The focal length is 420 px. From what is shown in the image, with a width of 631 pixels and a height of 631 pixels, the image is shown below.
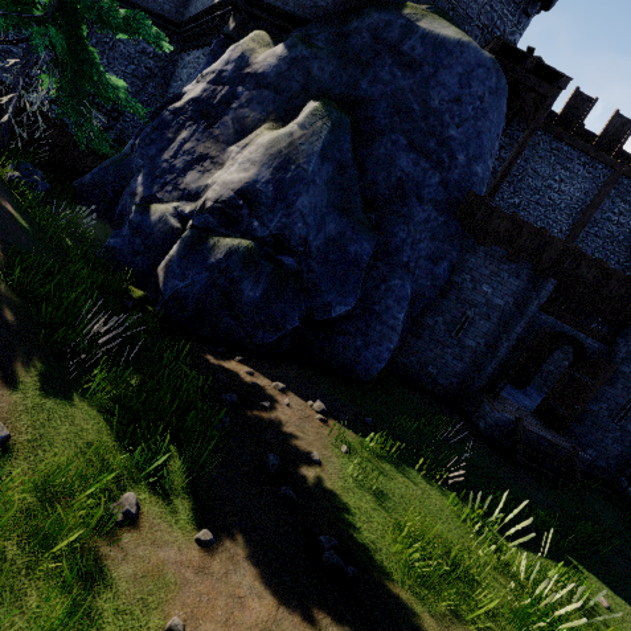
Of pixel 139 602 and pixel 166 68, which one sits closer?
pixel 139 602

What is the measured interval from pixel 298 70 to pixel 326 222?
4.74 meters

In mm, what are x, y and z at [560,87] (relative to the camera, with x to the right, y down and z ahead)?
(8161, -7684, 15089)

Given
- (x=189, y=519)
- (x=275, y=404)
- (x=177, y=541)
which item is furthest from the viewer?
(x=275, y=404)

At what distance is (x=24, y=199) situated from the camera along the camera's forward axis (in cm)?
948

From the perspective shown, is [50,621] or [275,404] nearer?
[50,621]

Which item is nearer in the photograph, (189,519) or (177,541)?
(177,541)

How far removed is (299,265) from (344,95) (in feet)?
17.4

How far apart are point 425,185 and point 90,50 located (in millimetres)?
9370

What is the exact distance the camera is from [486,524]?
723 cm

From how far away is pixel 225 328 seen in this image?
9404mm

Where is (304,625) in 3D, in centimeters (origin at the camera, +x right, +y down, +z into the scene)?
(-13, 315, 433)

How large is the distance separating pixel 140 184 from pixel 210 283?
3995 millimetres

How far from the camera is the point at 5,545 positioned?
132 inches

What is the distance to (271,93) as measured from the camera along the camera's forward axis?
11345mm

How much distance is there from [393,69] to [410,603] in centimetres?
1272

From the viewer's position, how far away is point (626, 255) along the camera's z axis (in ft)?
66.2

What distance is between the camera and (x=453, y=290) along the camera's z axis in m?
13.3

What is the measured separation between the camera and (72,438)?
4652 millimetres

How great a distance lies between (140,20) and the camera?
9.94m

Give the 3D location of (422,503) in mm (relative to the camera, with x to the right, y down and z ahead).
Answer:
(1771, 3168, 7351)

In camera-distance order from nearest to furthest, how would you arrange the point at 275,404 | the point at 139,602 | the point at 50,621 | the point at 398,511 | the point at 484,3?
the point at 50,621 → the point at 139,602 → the point at 398,511 → the point at 275,404 → the point at 484,3

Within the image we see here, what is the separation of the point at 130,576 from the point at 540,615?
5.29 meters
